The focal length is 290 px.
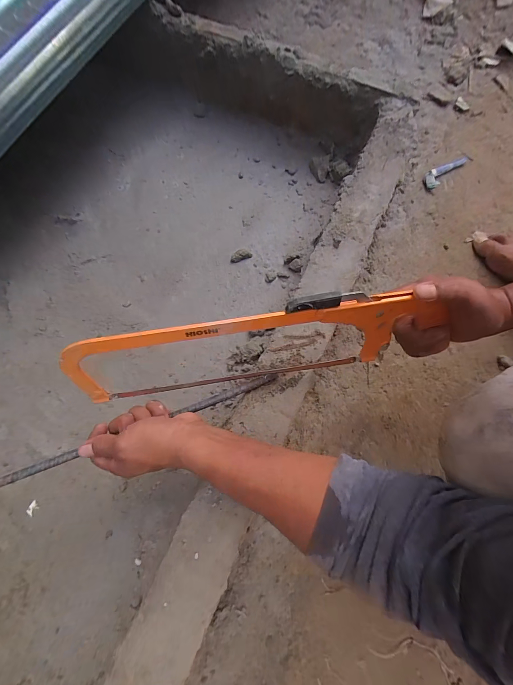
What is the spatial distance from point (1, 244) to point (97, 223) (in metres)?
0.187

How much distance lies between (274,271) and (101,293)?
340 mm

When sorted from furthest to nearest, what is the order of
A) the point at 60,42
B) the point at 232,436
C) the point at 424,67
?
1. the point at 424,67
2. the point at 60,42
3. the point at 232,436

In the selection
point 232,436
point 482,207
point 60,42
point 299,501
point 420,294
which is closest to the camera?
point 299,501

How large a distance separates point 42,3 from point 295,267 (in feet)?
2.016

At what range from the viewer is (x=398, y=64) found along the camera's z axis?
2.671 feet

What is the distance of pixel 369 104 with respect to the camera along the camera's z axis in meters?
0.567

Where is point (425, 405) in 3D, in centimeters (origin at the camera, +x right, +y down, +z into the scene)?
(28.9, 10.7, 50.0)

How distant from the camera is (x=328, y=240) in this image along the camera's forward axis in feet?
1.507

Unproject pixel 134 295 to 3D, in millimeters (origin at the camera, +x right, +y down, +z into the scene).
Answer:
(-237, -91, 568)

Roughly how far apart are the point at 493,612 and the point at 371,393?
347 mm

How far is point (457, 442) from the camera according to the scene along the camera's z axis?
243 millimetres

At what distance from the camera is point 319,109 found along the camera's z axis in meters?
0.605

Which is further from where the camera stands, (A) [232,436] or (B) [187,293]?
(B) [187,293]

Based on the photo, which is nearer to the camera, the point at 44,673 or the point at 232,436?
the point at 232,436

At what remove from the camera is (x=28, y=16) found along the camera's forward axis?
18.98 inches

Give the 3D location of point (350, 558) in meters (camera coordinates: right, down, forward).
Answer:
(0.073, 0.168, 0.228)

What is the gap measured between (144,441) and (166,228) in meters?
0.473

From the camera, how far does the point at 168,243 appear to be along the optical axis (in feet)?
1.996

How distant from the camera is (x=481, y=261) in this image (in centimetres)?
58.3

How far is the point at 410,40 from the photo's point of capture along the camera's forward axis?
2.788ft

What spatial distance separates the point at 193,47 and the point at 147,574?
0.950 m

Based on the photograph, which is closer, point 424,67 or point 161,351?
point 161,351
